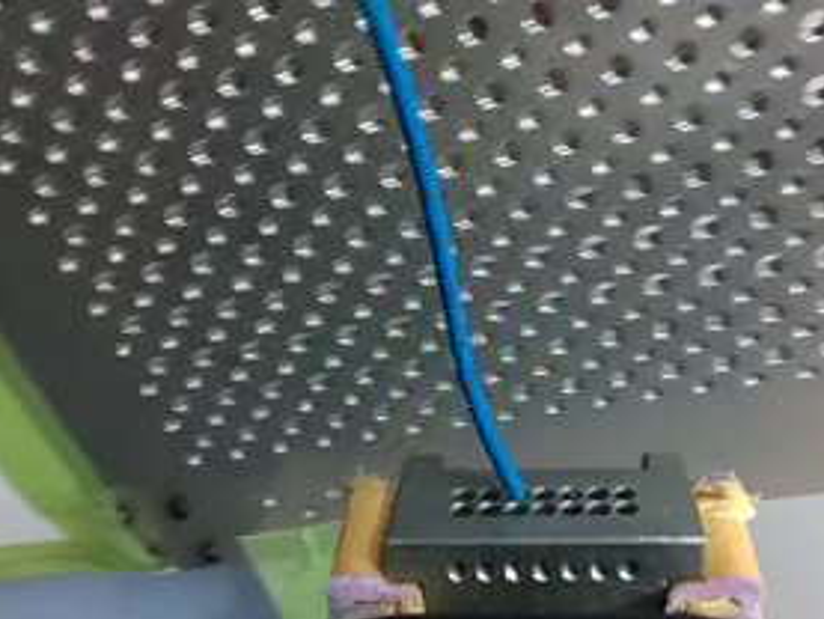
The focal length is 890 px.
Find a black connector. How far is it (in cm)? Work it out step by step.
Position in the image: (542, 543)
Edge pixels: (388, 532), (697, 532)
Span in the image = 697 − 388 = 309 px
Real span ≈ 3.4 cm
Distance = focal length × real span / span in the image = 890 × 3.4 / 309 = 9.8 cm
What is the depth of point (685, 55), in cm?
27.4
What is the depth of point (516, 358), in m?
0.348
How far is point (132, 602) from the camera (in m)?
0.481
